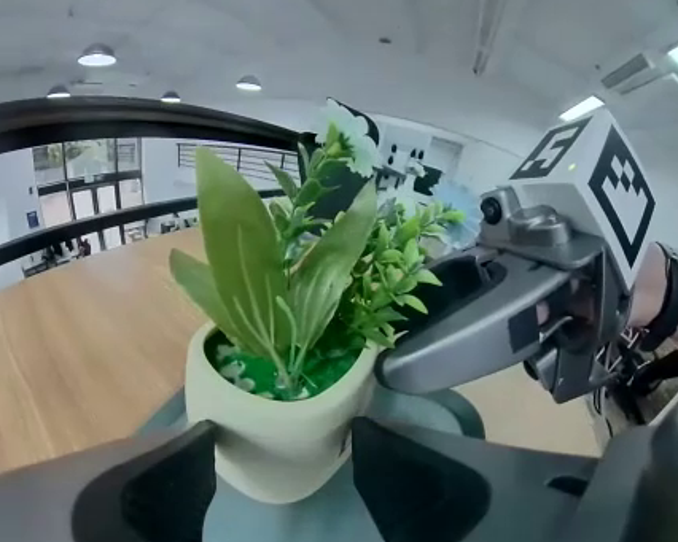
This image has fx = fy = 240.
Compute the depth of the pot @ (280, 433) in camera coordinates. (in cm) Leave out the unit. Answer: 7
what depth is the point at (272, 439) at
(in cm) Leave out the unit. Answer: 7
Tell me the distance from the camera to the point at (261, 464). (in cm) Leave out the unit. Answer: 7
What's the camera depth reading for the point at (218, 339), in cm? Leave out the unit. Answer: 9
